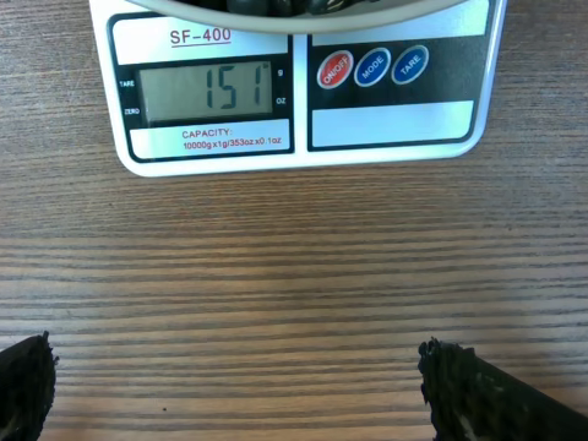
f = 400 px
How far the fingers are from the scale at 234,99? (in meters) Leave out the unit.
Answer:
0.102
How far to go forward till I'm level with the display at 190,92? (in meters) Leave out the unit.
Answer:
0.091
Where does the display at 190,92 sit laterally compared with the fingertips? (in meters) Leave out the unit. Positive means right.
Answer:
-0.022
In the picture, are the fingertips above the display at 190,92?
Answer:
no
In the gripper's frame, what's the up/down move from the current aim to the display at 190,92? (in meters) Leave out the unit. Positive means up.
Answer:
0.049
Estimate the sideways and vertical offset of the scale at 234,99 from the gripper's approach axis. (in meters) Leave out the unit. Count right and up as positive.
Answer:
-0.004, 0.046
